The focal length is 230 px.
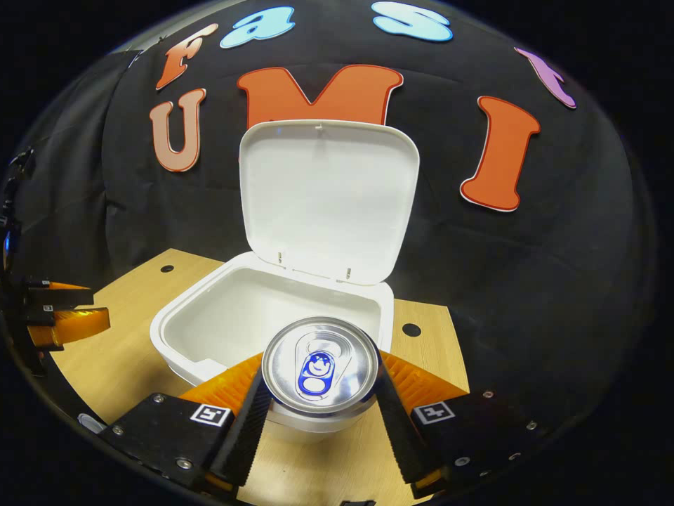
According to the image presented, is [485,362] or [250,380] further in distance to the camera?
[485,362]

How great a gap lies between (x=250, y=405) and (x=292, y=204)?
0.219m

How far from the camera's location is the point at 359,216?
22.7 centimetres

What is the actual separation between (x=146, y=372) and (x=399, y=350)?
573mm

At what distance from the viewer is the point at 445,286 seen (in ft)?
1.902

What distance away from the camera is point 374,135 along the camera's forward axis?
18.4 centimetres

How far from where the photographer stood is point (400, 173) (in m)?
0.195

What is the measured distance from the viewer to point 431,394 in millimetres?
81

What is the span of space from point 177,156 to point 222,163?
20.0cm

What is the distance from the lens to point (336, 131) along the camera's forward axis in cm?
19.0

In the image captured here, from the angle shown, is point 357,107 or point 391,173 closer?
point 391,173

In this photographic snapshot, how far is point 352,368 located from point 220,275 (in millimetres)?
200

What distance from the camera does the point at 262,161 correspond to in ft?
0.737

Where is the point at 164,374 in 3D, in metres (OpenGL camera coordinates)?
(-0.344, -0.280, -0.289)

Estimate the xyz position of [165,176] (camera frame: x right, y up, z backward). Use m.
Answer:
(-0.585, 0.312, -0.568)

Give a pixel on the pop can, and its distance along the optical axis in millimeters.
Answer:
(320, 365), 110 millimeters

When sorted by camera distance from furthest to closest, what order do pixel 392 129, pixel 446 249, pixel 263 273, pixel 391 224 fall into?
1. pixel 446 249
2. pixel 263 273
3. pixel 391 224
4. pixel 392 129

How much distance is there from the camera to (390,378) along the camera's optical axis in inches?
4.03
